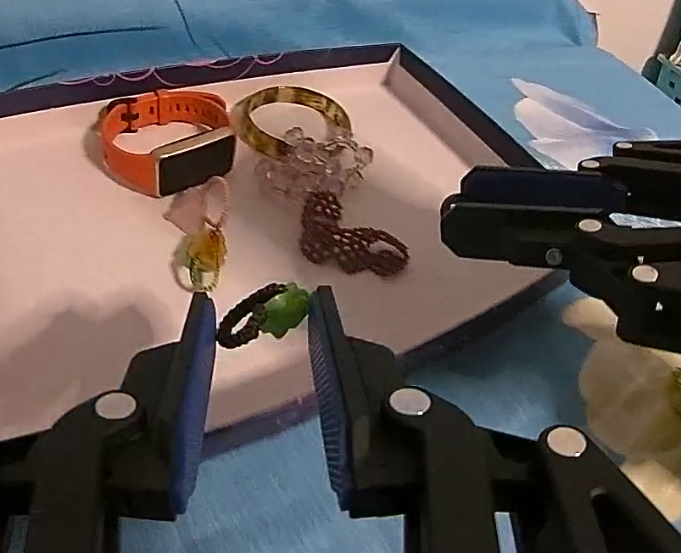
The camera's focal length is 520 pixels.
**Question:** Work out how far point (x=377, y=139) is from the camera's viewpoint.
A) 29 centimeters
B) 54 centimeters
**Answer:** A

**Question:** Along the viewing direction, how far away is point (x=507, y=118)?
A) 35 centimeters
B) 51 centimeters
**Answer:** A

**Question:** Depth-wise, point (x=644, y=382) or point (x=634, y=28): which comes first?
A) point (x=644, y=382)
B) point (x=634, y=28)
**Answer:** A

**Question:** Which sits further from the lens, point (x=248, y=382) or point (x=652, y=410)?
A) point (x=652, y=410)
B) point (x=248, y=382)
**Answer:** A

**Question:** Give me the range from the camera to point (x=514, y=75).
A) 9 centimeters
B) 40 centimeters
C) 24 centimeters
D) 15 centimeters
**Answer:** B

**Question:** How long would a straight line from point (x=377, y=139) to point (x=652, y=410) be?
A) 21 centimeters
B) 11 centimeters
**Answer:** A

